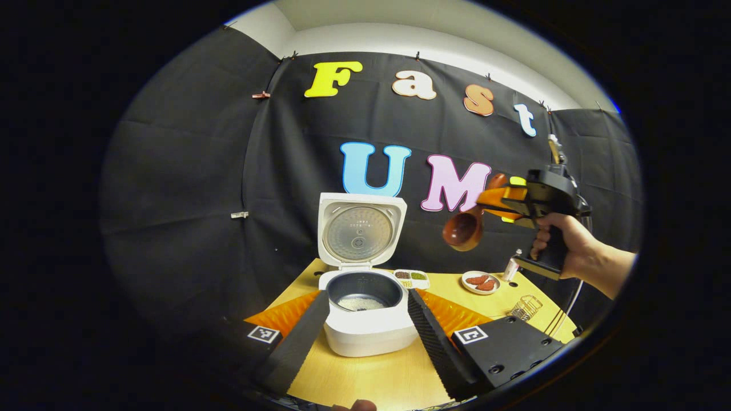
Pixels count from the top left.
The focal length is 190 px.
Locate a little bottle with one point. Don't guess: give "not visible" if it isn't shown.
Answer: (511, 267)
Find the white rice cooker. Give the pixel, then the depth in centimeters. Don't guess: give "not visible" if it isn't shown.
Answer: (370, 334), 26 centimeters
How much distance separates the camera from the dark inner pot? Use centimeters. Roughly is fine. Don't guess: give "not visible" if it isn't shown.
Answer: The camera is 50 centimeters from the dark inner pot.
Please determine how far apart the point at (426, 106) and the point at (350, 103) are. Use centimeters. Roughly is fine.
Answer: It comes to 37 centimeters.
